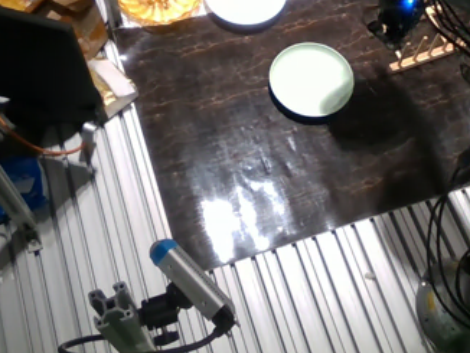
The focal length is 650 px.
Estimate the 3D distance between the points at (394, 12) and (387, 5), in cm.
1.9
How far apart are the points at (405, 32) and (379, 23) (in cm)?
7.7
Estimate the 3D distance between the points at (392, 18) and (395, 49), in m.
0.096
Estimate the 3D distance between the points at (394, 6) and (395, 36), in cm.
10.2
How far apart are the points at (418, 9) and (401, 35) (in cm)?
6.3
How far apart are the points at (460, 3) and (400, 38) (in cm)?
41.8
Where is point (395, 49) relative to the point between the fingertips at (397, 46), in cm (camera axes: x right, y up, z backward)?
-0.5, -0.8, 1.6
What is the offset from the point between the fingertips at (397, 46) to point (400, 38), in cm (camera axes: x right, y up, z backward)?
0.2, 1.5, 2.2
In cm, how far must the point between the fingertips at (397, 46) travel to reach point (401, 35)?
3.8
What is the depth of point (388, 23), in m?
1.257
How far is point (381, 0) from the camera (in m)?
1.221
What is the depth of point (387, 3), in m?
1.210
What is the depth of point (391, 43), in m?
1.315
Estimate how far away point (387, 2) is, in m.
1.207
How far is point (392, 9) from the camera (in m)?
1.213
